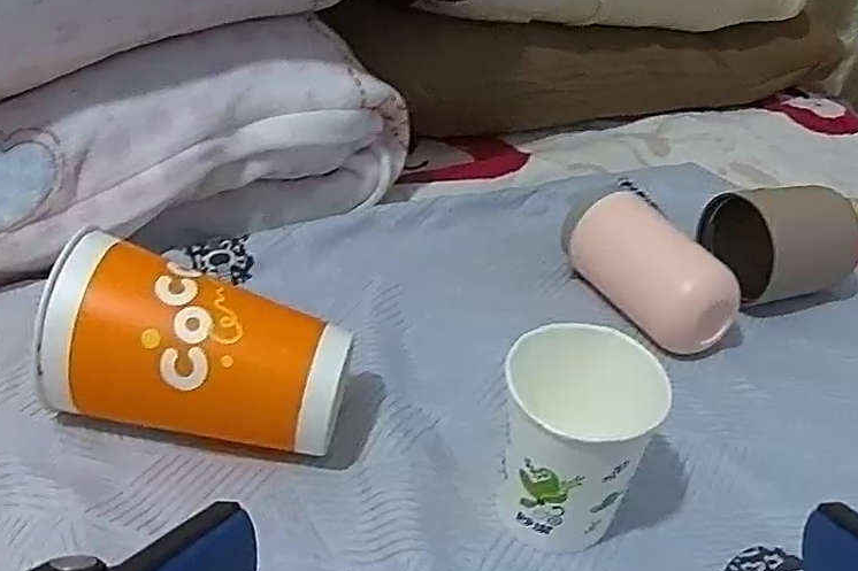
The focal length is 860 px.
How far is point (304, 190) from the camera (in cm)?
54.5
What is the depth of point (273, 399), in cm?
35.3
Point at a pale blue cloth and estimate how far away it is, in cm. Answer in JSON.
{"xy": [796, 430], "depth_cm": 46.9}
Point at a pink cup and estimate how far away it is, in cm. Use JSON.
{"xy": [652, 275], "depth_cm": 49.8}
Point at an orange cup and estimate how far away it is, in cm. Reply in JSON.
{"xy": [194, 363], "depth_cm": 34.5}
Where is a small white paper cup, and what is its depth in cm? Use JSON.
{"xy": [583, 453], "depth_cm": 31.9}
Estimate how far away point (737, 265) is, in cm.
56.2
